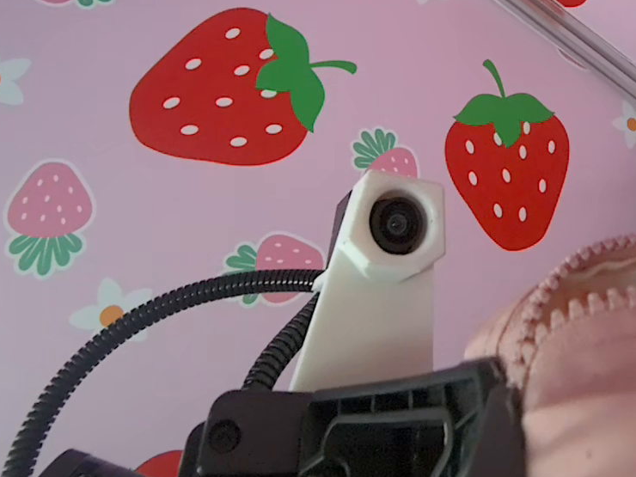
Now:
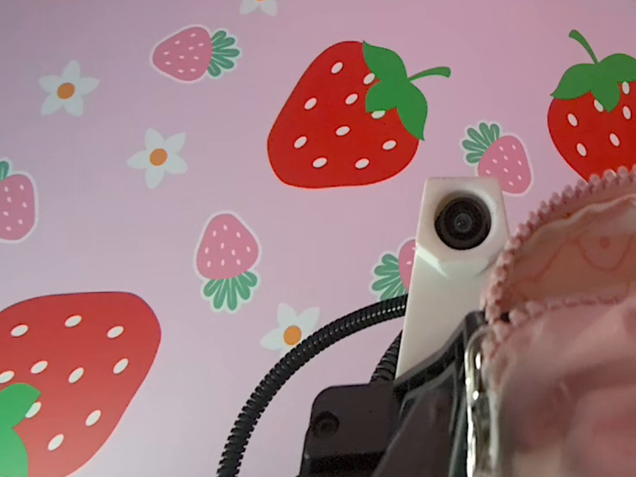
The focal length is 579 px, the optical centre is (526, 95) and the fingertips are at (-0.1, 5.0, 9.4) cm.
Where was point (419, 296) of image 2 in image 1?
[335, 297]
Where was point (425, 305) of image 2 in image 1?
[341, 308]
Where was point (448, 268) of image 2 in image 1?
[372, 271]
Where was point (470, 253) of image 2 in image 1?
[401, 259]
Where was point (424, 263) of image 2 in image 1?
[347, 262]
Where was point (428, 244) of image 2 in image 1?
[358, 241]
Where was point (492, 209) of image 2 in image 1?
[430, 216]
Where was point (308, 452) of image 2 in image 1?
[201, 466]
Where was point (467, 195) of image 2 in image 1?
[407, 196]
